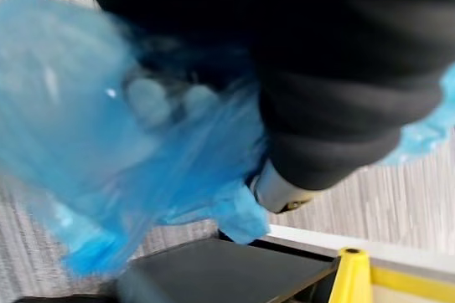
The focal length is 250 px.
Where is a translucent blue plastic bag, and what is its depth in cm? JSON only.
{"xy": [91, 108], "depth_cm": 7.5}
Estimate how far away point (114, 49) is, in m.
0.07
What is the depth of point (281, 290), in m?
0.32
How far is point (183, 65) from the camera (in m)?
0.07
